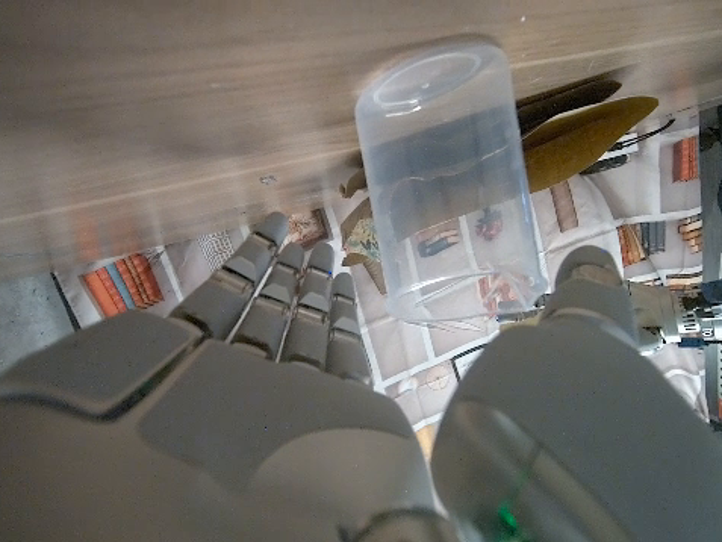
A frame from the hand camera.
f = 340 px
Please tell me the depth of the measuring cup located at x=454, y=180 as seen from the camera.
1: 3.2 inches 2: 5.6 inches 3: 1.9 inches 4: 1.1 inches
2
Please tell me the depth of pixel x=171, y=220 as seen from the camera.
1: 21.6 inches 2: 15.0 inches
2
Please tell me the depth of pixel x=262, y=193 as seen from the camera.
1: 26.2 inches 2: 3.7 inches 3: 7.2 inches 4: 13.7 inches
4
